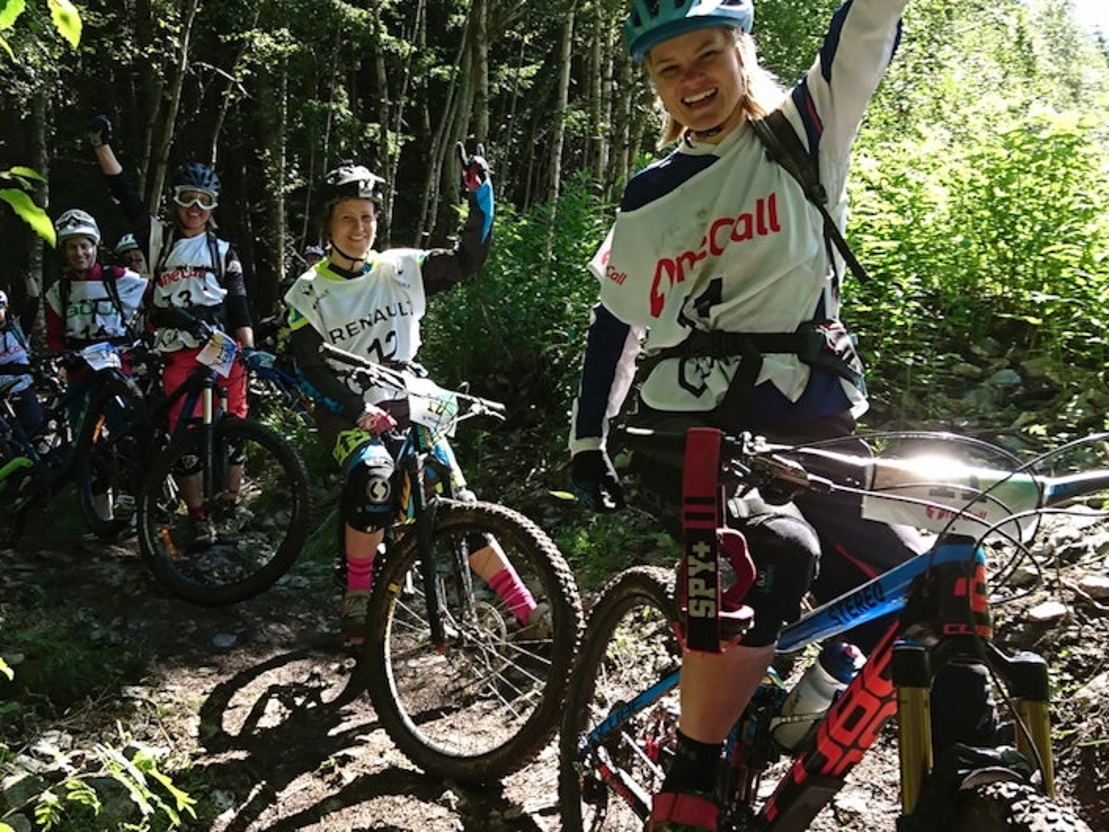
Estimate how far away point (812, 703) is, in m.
2.629
